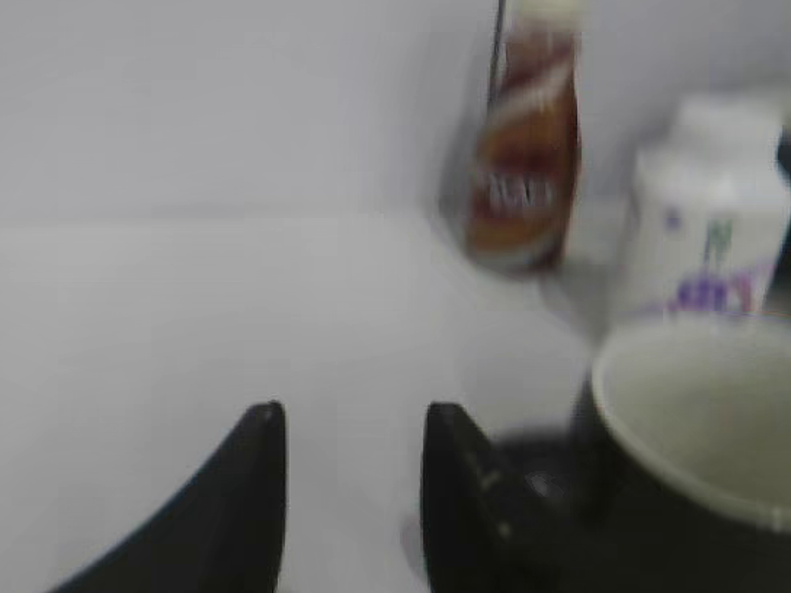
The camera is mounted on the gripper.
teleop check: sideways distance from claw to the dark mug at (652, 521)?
7.7 cm to the right
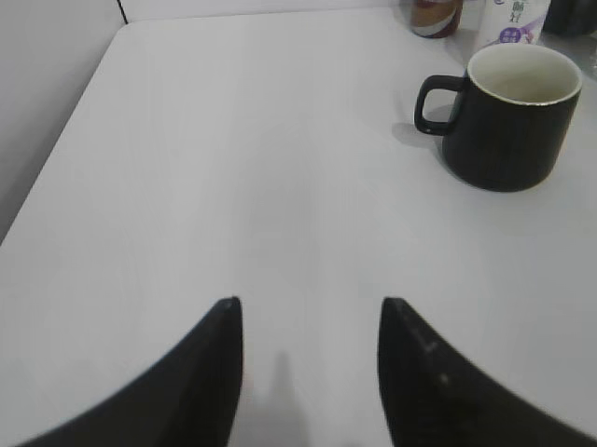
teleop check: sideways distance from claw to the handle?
11.3 cm to the right
